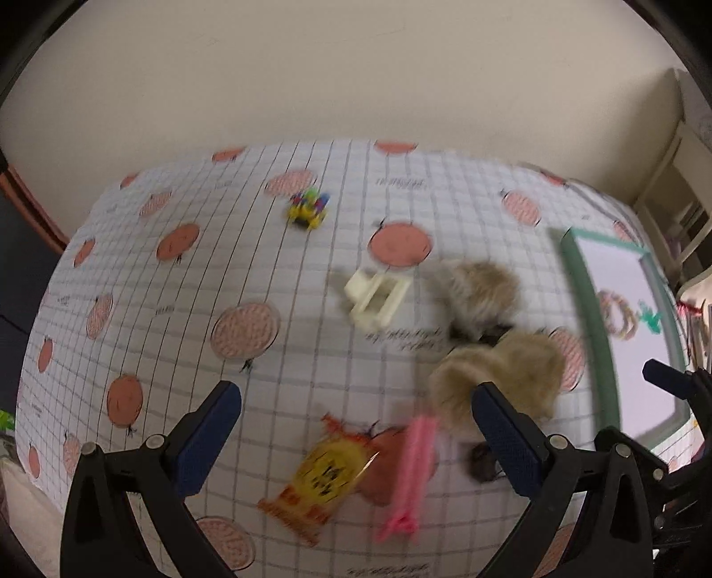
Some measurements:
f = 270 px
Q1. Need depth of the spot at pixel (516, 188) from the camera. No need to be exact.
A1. Depth: 37 cm.

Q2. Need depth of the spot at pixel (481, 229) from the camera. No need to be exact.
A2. Depth: 29 cm.

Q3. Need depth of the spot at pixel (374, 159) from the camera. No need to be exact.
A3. Depth: 33 cm.

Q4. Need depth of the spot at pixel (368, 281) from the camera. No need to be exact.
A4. Depth: 23 cm.

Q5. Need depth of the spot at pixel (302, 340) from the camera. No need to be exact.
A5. Depth: 21 cm.

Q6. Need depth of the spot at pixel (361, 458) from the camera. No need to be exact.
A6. Depth: 16 cm.

